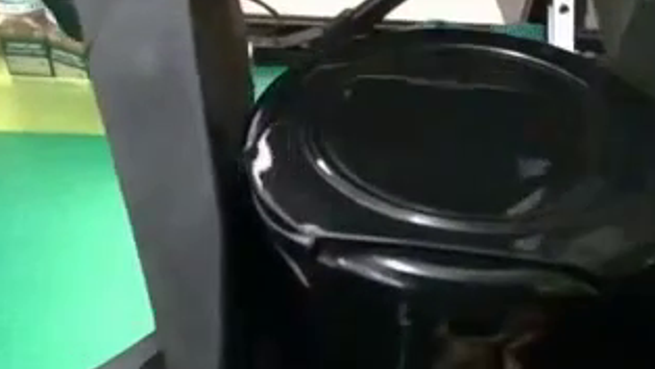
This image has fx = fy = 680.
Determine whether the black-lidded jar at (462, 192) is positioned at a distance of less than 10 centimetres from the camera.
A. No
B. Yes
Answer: B.
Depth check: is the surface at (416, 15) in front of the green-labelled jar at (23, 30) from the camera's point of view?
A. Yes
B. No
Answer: B.
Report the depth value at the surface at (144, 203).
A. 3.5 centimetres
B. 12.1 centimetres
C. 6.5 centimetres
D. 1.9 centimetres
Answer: C.
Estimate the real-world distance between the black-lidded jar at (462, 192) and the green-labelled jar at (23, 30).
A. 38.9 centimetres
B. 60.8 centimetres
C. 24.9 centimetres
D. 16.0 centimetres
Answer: B.
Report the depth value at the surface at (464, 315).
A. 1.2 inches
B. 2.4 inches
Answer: B.
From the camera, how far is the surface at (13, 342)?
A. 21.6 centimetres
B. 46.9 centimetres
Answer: B.
